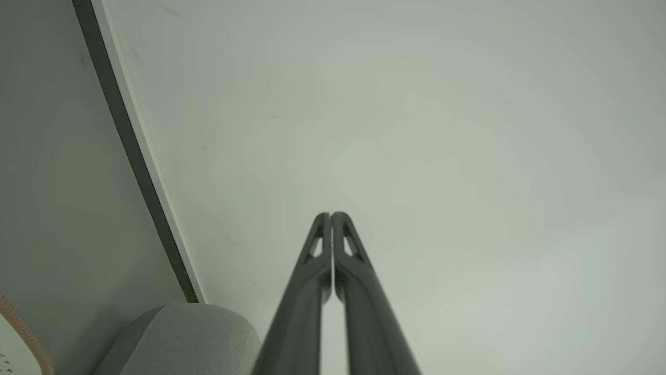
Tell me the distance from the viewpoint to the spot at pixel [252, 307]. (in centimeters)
Around 94.6 centimeters.
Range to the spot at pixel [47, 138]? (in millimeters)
Roughly 459 millimeters from the viewpoint.
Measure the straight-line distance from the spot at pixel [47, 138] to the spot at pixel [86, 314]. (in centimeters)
Best guess: 36.2 centimeters.
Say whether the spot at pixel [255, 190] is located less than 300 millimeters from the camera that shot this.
no
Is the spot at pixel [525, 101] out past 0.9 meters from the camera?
no
